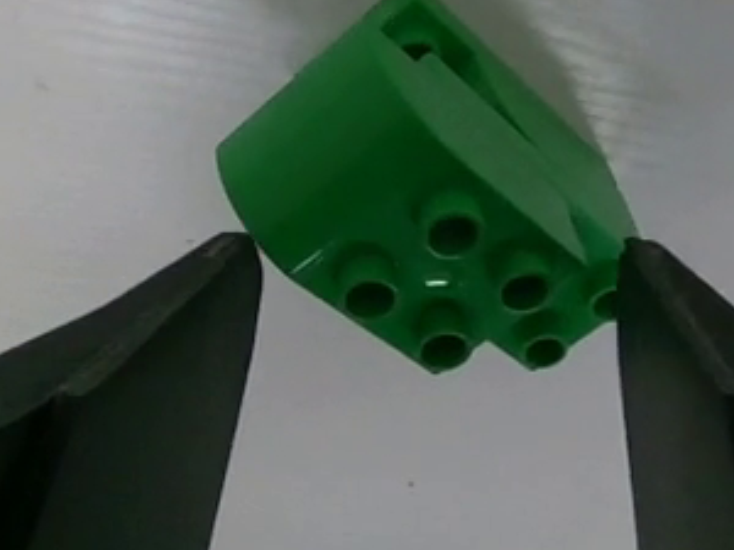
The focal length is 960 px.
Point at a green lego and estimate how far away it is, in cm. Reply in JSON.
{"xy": [402, 179], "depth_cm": 13.2}
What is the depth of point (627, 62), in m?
0.193
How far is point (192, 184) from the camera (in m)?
0.196
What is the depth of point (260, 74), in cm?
18.4
